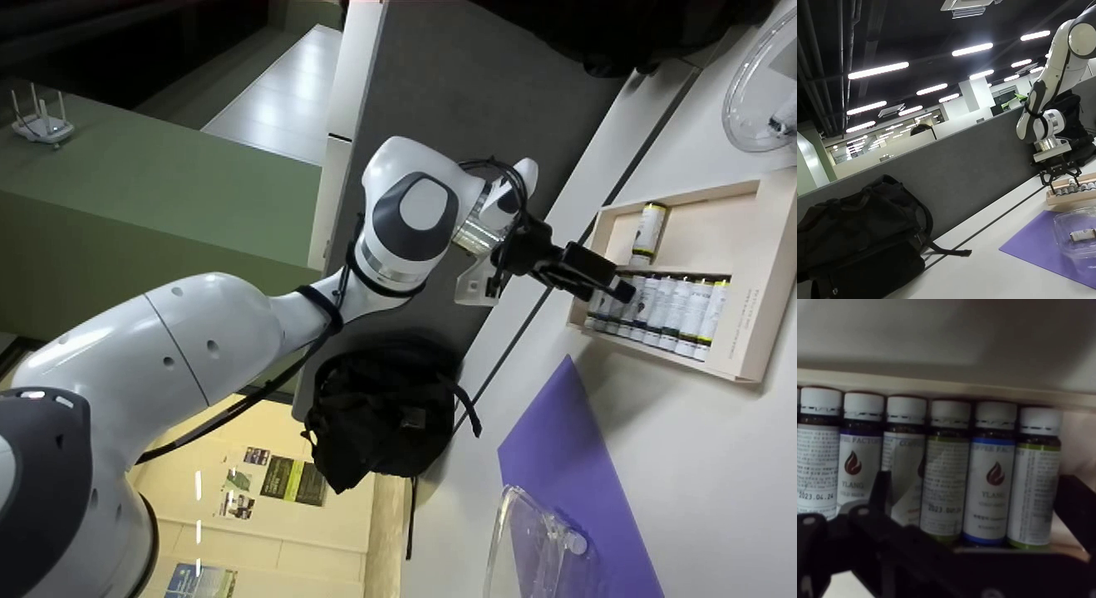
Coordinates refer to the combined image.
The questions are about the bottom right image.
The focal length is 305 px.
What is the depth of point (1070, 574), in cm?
8.7
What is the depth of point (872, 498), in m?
0.129
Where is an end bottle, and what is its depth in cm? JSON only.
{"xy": [1035, 490], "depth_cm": 15.4}
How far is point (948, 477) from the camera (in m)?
0.157
